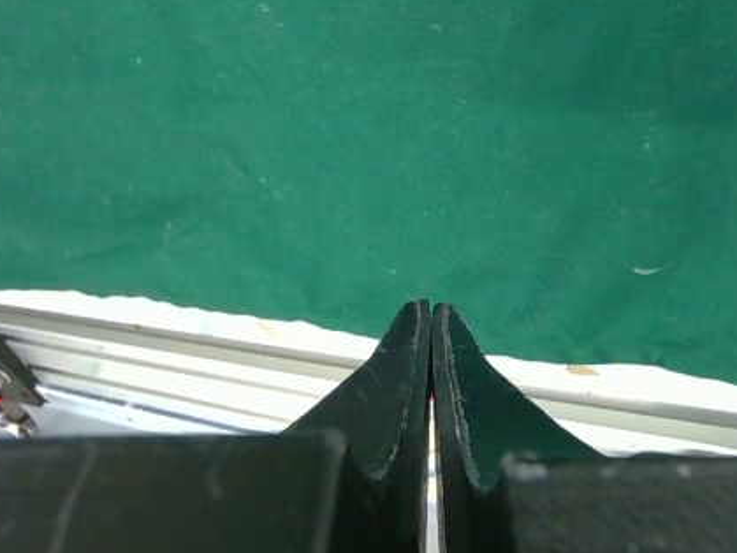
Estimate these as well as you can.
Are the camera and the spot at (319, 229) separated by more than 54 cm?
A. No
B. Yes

A

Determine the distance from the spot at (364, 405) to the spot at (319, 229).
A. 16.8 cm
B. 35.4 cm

A

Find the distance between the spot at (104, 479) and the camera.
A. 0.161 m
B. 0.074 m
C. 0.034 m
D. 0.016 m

C

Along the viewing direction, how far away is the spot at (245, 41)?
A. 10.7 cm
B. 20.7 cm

B

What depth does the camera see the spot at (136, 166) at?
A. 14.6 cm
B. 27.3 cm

B

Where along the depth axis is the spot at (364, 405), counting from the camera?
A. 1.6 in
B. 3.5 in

B

